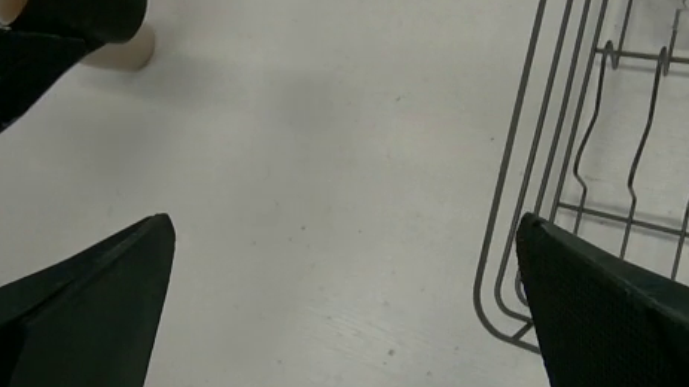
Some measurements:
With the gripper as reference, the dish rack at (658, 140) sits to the right.
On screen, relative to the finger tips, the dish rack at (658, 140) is higher.
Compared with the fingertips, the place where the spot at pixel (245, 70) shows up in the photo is higher.
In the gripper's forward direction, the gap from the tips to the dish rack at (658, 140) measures 17 centimetres.
